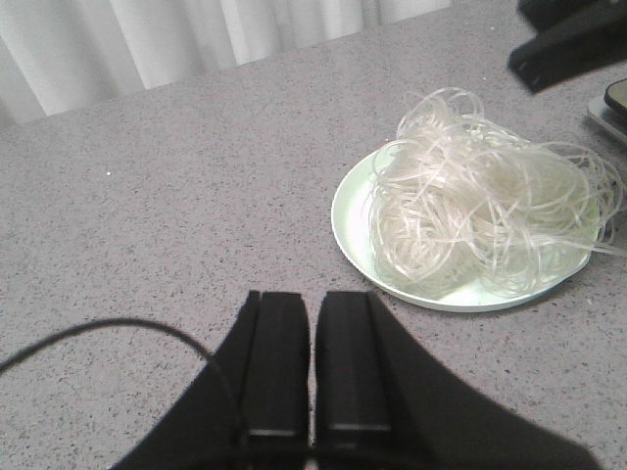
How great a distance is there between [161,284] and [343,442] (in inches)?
12.60

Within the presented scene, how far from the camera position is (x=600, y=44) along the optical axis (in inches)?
8.03

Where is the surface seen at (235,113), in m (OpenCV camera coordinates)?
(-0.090, -0.114, 0.548)

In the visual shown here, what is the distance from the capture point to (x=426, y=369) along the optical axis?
80mm

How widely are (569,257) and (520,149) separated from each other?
2.94 inches

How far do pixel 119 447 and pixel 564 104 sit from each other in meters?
0.452

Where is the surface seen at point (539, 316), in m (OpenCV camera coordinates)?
(0.137, 0.063, 0.295)

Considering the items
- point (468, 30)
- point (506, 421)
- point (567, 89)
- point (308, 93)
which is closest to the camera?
point (506, 421)

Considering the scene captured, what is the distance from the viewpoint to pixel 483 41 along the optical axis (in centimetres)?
56.9

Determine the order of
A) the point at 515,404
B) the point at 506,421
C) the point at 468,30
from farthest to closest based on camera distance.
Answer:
the point at 468,30
the point at 515,404
the point at 506,421

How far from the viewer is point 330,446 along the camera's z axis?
0.076 m

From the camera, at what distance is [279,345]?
9.2cm

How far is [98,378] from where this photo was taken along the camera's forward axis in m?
0.318

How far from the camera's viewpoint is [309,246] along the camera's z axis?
1.224 ft

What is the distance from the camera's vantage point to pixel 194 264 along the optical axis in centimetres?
38.0

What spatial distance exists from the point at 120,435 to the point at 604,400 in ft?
0.890

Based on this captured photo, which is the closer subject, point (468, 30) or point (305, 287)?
point (305, 287)

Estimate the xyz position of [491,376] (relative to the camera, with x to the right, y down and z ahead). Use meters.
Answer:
(0.100, 0.092, 0.274)

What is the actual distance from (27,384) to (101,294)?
0.252 ft

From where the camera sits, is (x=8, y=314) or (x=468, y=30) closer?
(x=8, y=314)

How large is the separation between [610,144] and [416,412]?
1.340 feet

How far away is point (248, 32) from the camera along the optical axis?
0.624 m
